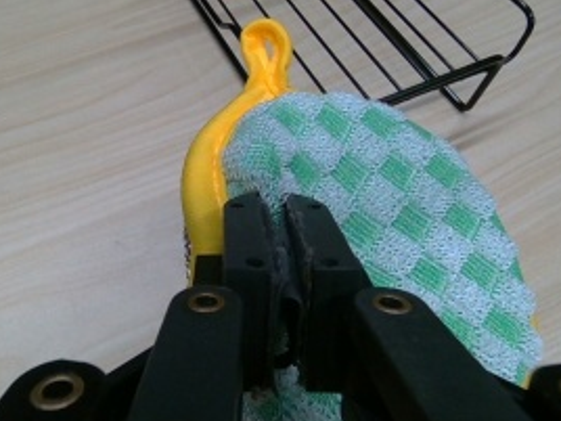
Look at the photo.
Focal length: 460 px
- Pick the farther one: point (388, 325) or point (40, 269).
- Point (40, 269).
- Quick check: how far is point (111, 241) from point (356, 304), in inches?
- 7in.
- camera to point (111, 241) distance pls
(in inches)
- 9in.
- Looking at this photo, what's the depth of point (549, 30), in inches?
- 13in.
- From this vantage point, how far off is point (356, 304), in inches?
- 3in.
